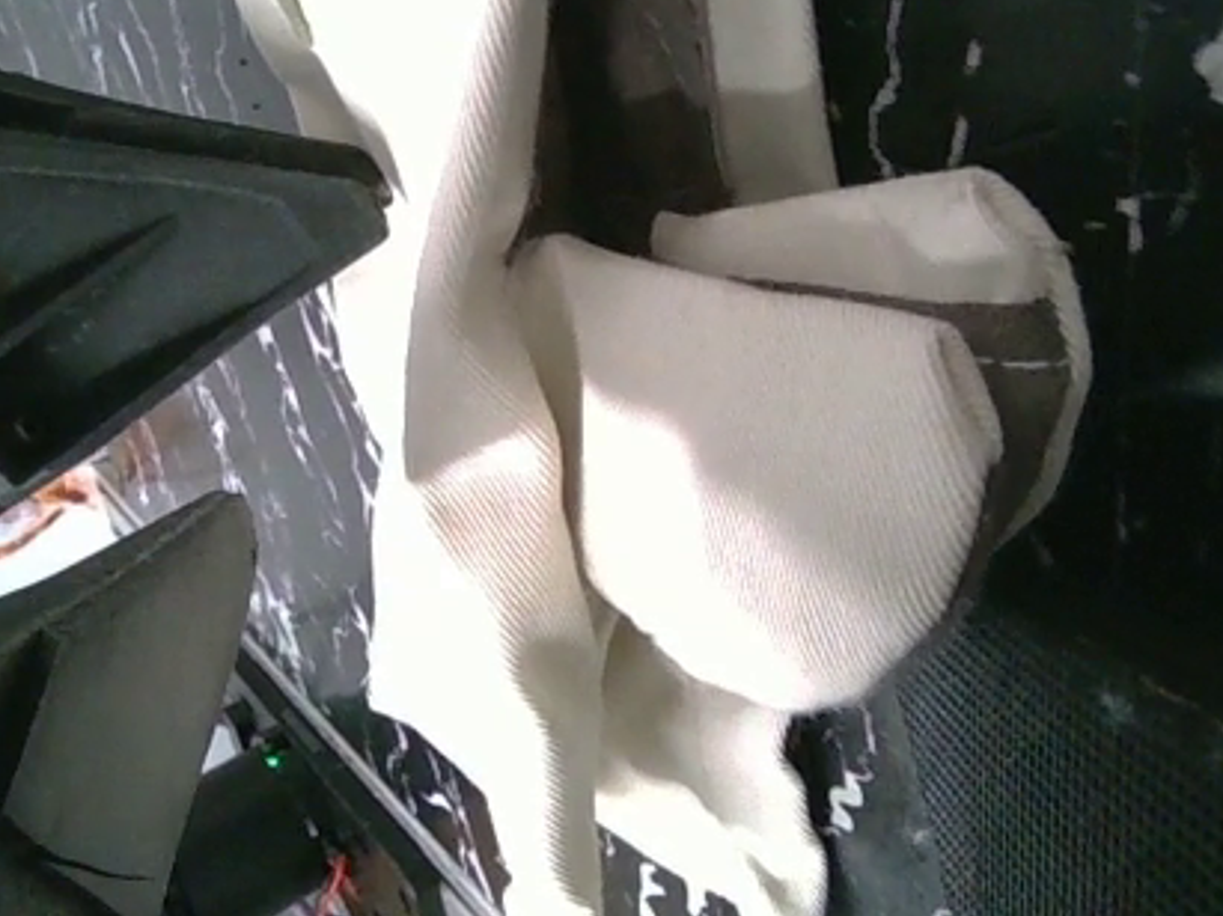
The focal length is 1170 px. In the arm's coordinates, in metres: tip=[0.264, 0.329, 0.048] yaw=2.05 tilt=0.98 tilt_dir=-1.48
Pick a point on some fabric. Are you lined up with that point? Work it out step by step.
Fabric: at (712, 456)
Spot straight below the gripper: (565, 517)
Error right in the picture ≈ 0.028 m
Error up in the picture ≈ 0.028 m
Picture right, in the arm's axes = (cos(yaw), sin(yaw)) = (cos(2.05), sin(2.05)) = (-0.461, 0.887)
Picture up, in the arm's axes = (-sin(yaw), cos(yaw)) = (-0.887, -0.461)
Move = error right × picture right + error up × picture up = 0.028 × (-0.461, 0.887) + 0.028 × (-0.887, -0.461) = (-0.038, 0.012) m
Target = tip + move = (0.264, 0.329) + (-0.038, 0.012) = (0.226, 0.341) m
Distance to move = √((-0.038)² + 0.012²) = 0.040 m
Lined up (within 0.02 m)? 0.040 ≥ 0.02, so no
